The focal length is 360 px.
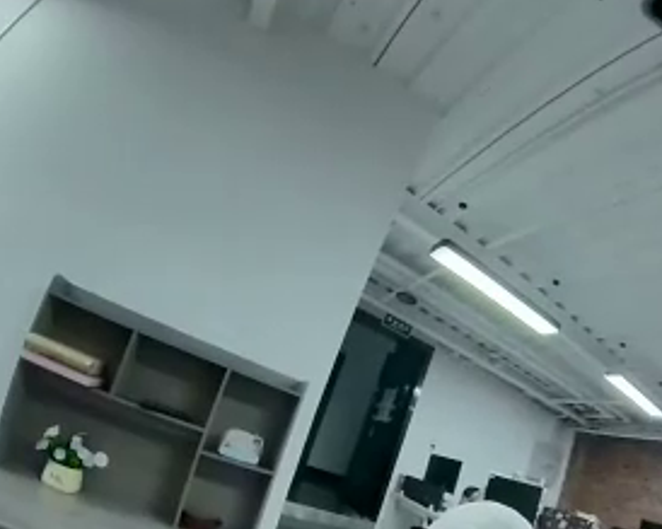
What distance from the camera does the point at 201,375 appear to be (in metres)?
1.193

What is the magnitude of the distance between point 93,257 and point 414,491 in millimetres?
3513

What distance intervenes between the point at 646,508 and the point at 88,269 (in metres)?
5.679

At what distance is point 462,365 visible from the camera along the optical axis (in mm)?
4256

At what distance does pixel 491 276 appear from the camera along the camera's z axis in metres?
2.213

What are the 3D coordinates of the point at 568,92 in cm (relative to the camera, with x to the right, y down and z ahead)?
(100.4, -86.1, 150.0)

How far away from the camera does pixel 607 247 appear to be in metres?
2.036

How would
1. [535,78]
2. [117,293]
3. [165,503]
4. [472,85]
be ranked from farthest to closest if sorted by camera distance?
[472,85] → [535,78] → [117,293] → [165,503]

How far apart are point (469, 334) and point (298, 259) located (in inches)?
127.15

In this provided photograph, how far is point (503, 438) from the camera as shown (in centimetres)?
402.6

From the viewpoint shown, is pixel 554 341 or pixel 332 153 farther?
pixel 554 341

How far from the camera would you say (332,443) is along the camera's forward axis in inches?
166.37

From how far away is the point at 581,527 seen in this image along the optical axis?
1671mm

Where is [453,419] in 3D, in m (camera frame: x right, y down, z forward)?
(1.462, 1.826, 3.963)

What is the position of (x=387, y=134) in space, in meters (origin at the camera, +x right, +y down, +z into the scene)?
(0.243, -0.611, 1.758)

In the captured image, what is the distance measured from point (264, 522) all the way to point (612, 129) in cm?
226.0

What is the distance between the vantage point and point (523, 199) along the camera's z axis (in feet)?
7.041

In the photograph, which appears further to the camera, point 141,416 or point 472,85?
point 472,85

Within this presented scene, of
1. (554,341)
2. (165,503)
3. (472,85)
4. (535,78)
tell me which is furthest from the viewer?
(554,341)

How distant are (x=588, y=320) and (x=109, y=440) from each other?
3439 millimetres

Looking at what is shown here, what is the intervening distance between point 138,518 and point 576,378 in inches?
173.86

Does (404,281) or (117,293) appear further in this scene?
(404,281)

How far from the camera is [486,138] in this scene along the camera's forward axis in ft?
6.395
